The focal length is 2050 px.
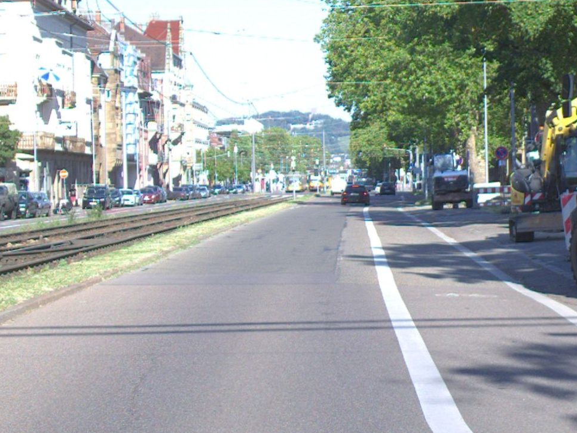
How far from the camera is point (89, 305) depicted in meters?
26.5

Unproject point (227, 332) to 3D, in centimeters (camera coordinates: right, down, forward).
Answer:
(-65, 123, 2184)

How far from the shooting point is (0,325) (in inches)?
873

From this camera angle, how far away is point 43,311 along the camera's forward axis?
25187 mm

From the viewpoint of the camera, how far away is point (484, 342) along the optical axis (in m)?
20.7

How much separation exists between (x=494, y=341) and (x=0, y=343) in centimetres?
491

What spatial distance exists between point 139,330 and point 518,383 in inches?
269

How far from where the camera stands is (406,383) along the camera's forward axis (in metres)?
16.3

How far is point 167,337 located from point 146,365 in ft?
10.5

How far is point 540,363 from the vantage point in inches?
719

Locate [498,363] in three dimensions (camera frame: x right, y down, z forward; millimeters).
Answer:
(1880, 1298, 18253)

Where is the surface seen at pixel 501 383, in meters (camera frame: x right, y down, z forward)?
(1.72, 1.34, 16.55)

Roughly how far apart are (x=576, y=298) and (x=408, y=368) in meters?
11.2

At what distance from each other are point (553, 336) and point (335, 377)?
513cm

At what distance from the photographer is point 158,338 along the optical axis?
21093 mm

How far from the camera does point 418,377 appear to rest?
1696cm

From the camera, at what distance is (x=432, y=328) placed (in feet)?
73.7

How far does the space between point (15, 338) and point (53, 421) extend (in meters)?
7.48
